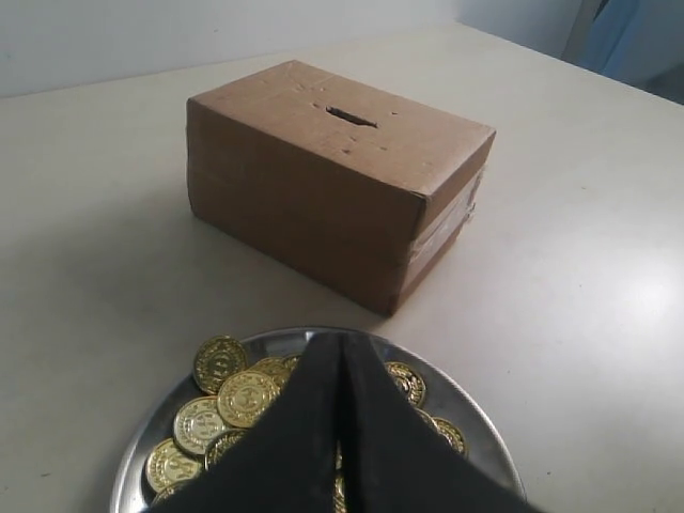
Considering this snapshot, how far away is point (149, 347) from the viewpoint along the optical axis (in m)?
0.332

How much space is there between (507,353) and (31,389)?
11.69 inches

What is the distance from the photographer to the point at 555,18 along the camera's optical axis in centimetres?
137.0

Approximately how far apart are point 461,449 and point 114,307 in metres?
0.238

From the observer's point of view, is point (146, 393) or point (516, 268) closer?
point (146, 393)

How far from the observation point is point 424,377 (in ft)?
1.066

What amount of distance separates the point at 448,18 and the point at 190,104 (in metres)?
0.800

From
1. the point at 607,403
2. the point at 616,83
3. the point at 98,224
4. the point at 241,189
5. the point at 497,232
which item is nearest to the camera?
the point at 607,403

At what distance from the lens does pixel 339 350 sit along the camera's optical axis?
0.106 m

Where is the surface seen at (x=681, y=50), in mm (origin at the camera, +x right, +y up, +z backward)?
(1056, 564, -1643)

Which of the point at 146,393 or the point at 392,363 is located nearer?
the point at 146,393

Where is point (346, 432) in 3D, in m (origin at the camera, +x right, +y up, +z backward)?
(0.001, -0.037, -0.097)

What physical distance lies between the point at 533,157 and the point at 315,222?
350 millimetres

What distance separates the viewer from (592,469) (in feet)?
0.991

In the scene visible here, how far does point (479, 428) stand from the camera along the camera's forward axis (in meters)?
0.302

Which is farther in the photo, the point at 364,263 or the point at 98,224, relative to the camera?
the point at 98,224

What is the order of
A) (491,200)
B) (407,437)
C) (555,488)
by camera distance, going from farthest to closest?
(491,200)
(555,488)
(407,437)

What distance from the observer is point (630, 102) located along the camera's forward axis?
79.5 cm

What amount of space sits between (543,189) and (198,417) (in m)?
0.420

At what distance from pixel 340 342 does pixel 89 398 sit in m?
0.248

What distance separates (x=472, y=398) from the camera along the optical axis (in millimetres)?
332

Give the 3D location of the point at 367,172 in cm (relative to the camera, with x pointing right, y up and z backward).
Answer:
(1.7, 3.8, -32.8)

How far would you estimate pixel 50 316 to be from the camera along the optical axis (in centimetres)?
34.3
